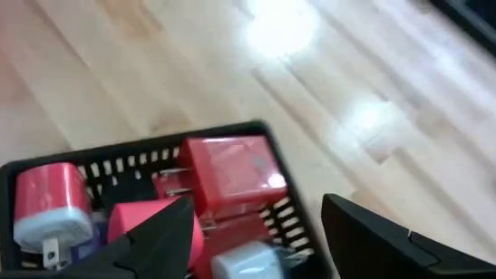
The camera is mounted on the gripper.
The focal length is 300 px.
Compute the distance between the fingertips and the black tray seen at (28,164).
123mm.
